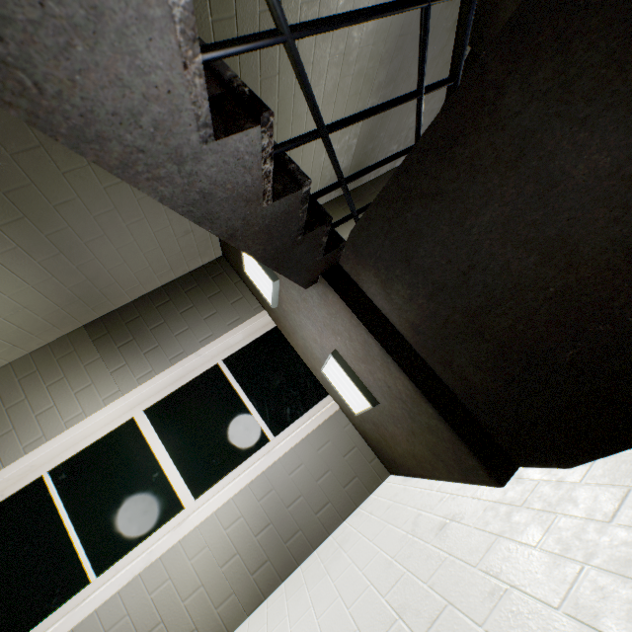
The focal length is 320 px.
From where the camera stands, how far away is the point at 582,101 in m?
1.08

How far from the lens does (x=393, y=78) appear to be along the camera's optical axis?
3.27 metres

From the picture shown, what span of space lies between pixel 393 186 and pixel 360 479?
8.56 ft

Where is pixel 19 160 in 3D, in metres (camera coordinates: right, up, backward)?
(-1.71, 0.90, -1.82)

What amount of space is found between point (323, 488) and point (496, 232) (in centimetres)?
259

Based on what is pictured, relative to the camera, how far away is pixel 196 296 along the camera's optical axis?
3508 millimetres

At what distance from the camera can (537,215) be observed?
1231mm

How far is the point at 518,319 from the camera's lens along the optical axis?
136 centimetres

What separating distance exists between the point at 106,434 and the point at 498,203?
360 centimetres

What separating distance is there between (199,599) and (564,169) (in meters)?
3.55

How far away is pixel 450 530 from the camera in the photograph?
1594 mm

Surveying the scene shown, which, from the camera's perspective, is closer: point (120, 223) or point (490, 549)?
point (490, 549)

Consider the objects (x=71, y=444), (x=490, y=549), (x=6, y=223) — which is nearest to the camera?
(x=490, y=549)

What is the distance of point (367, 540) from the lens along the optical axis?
216cm

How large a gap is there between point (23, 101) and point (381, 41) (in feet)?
10.8

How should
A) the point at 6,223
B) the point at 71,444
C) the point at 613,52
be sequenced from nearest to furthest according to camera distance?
the point at 613,52 < the point at 6,223 < the point at 71,444

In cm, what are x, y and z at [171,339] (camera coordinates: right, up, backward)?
(-150, -24, -328)

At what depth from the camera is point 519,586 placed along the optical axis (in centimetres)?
106

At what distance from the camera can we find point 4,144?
5.66 ft

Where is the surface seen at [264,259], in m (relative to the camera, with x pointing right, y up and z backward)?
(-0.23, 0.25, -1.38)

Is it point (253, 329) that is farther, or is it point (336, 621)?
point (253, 329)

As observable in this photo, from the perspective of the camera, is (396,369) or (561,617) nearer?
(561,617)

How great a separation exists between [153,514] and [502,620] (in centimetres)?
283
